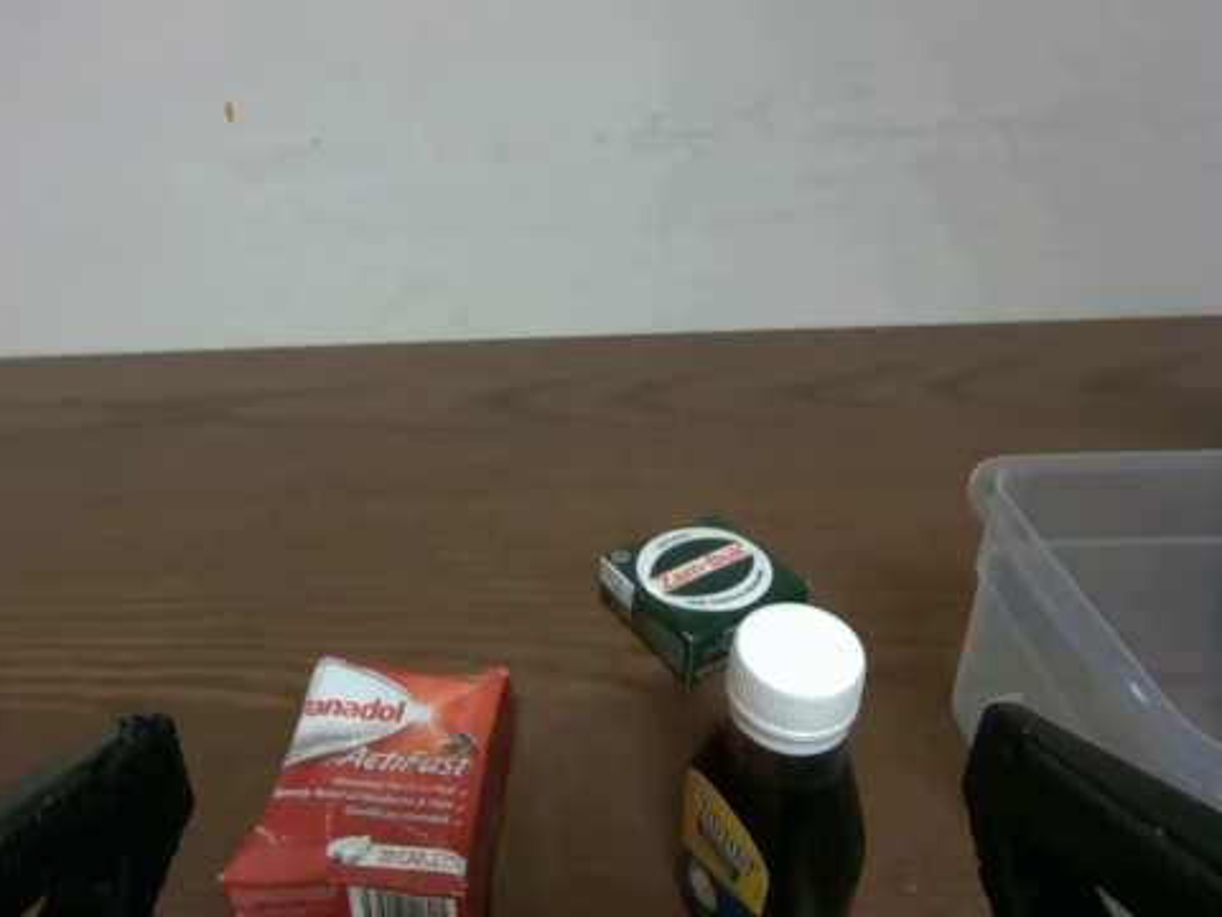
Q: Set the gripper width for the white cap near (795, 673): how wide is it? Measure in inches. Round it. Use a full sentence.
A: Width-wise, the white cap near (795, 673) comes in at 1 in.
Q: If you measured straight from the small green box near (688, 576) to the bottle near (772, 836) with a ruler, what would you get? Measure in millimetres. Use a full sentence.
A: The distance separating the small green box near (688, 576) and the bottle near (772, 836) is roughly 152 mm.
